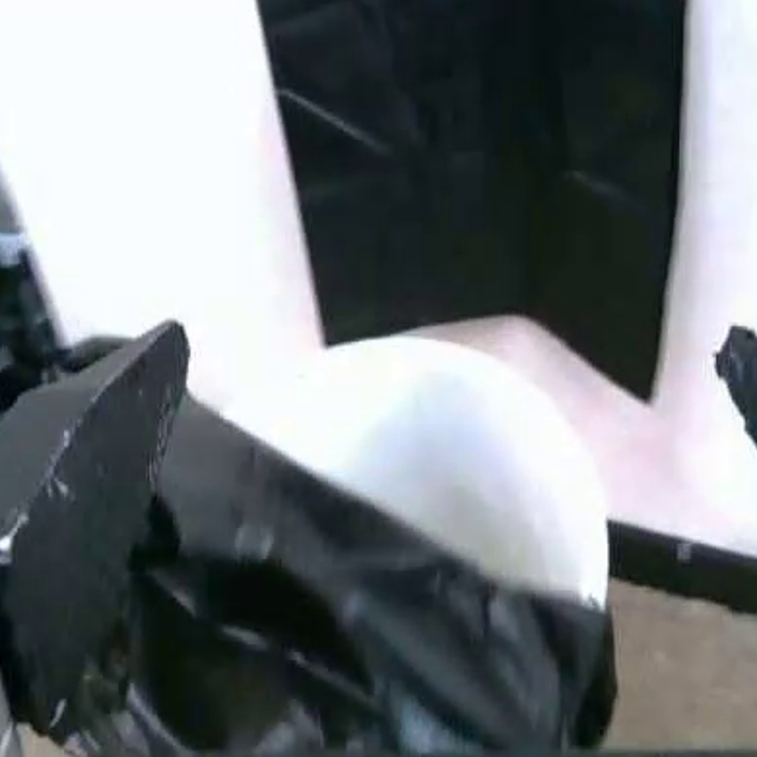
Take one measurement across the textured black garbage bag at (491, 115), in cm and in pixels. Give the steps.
Real size ≈ 27.1 cm
Edge pixels: (280, 102), (677, 128)
Size in the image = √((677 - 280)² + (128 - 102)²) = 398 px
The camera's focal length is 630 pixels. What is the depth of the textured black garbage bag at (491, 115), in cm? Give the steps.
Depth = focal length · real size / size in the image = 630 · 27.1 / 398 = 42.9 cm
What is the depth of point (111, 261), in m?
0.714
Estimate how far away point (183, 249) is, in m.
0.663
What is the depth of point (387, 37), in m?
0.442
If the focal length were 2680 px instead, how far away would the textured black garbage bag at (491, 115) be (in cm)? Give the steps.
Depth = focal length · real size / size in the image = 2680 · 27.1 / 398 = 182.5 cm
